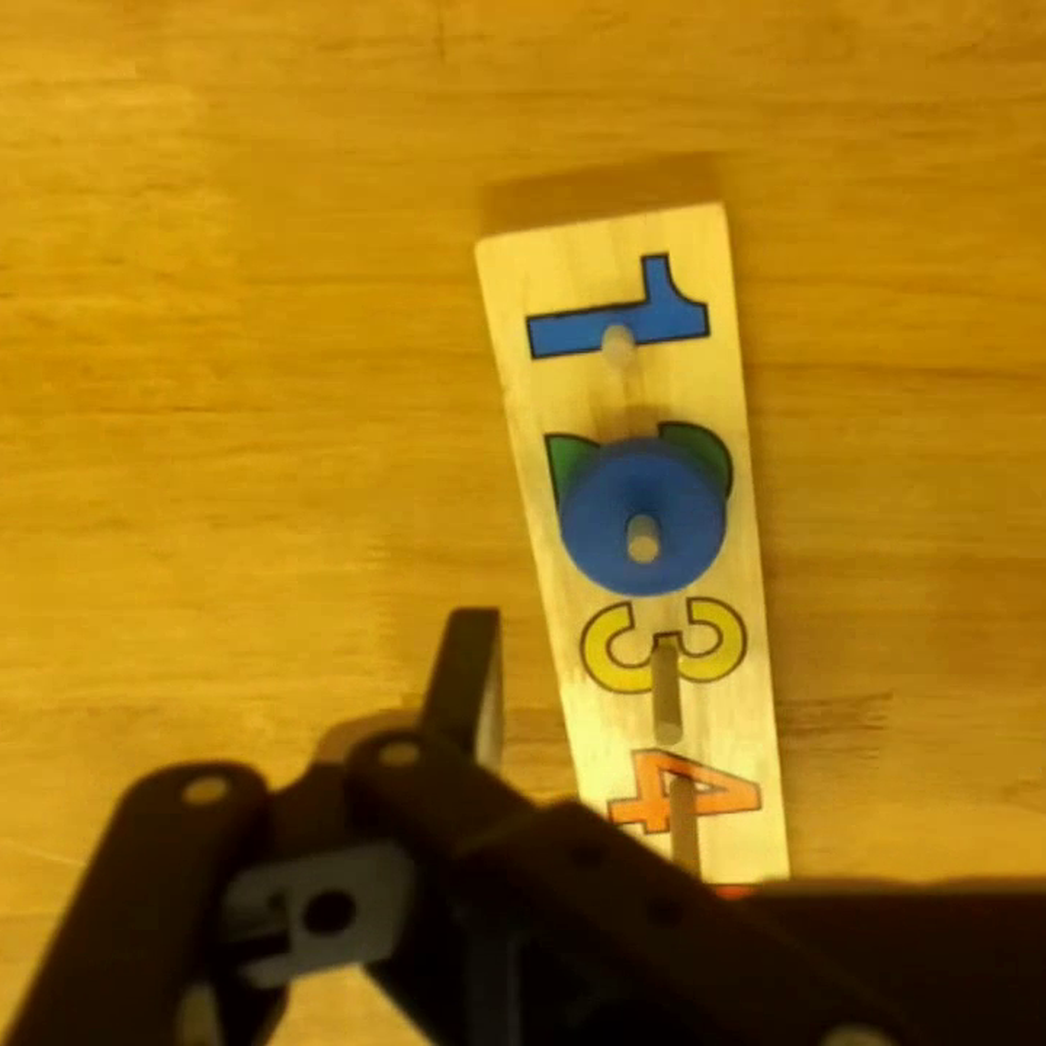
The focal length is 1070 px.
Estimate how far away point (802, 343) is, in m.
0.242
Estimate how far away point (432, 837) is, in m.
0.100
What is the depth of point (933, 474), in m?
0.255
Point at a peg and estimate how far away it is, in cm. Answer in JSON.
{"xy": [644, 542], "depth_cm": 23.8}
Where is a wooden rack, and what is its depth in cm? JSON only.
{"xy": [695, 379], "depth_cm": 24.0}
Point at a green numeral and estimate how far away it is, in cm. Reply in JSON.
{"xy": [568, 461], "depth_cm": 24.9}
